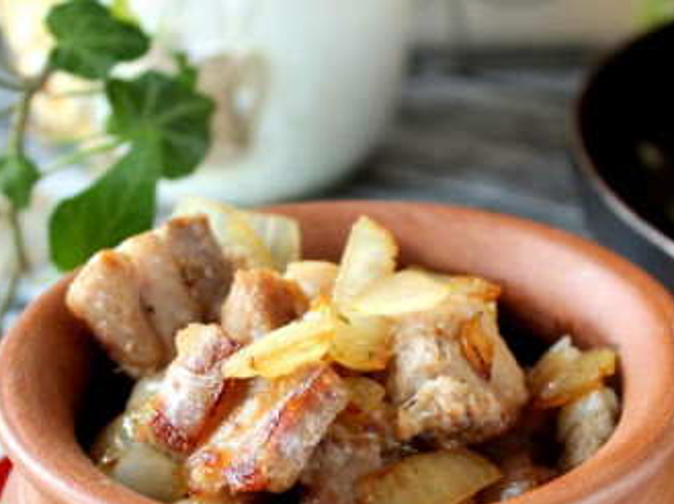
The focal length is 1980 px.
Input: The length of the browned meat piece at (269,433) is what? (in centimeters) Tell me briefly.
Output: A ruler laid along the browned meat piece at (269,433) would read about 3.6 cm.
